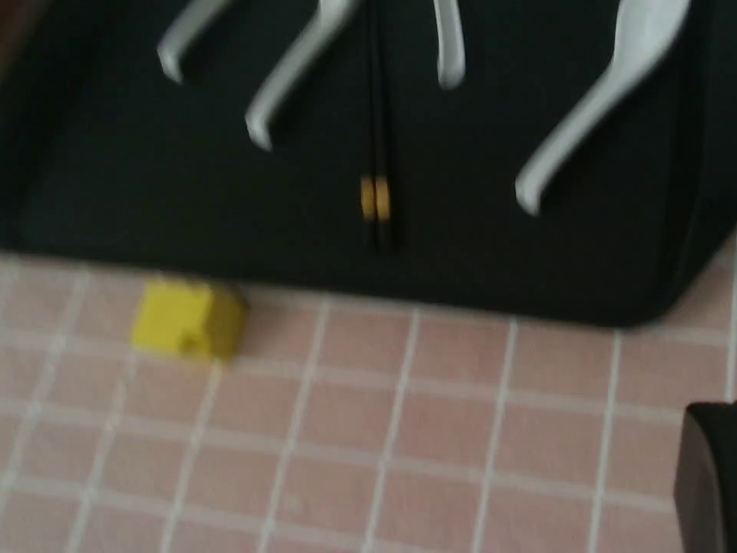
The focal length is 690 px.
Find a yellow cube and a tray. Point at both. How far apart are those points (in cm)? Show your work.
Yellow cube: pixel (186, 318), depth ≈ 34.6 cm
Tray: pixel (137, 193), depth ≈ 41.2 cm
Gap in the image plane ≈ 8.9 cm
Depth gap = 41.2 - 34.6 = 6.6 cm
Straight-line distance = sqrt(gap in the image plane^2 + depth gap^2) = sqrt(8.9^2 + 6.6^2) = 11.1 cm
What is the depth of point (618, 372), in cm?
31.9
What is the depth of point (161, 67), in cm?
44.5
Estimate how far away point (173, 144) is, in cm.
42.1
